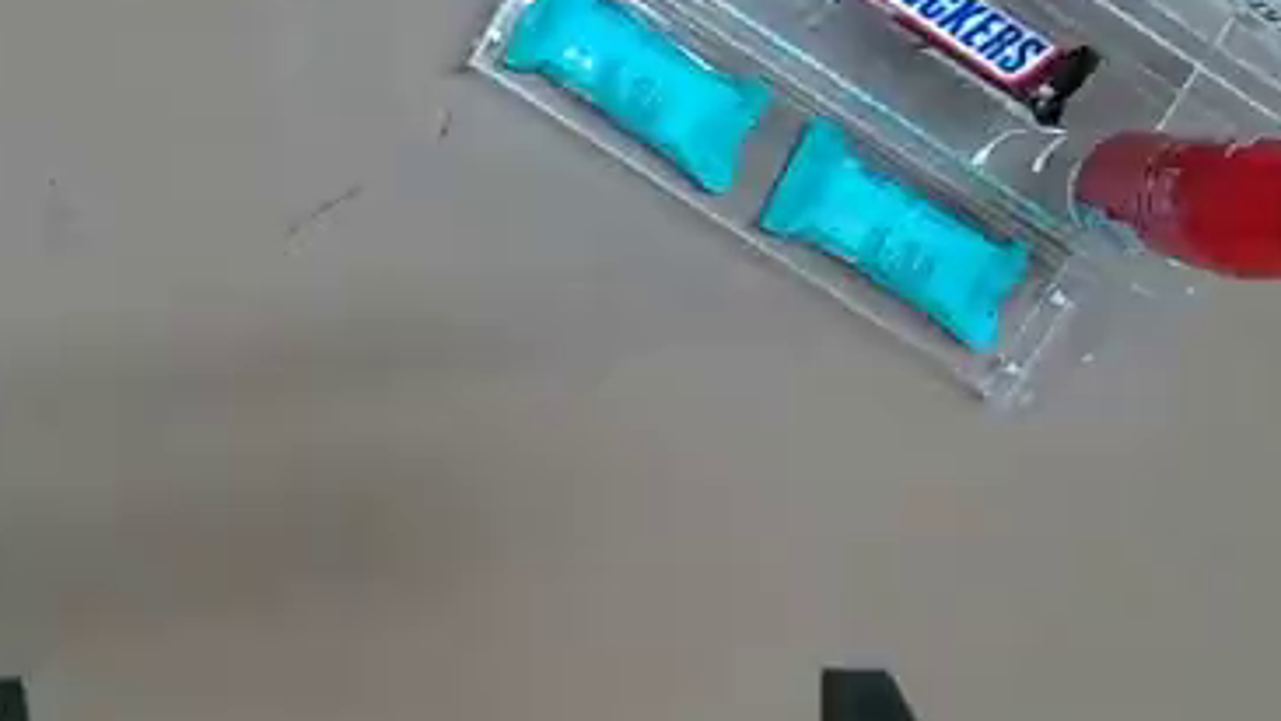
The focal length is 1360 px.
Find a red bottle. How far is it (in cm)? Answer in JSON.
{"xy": [1233, 208], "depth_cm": 46.6}
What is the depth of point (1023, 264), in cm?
63.7
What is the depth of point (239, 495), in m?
0.671
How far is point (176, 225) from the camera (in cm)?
66.1
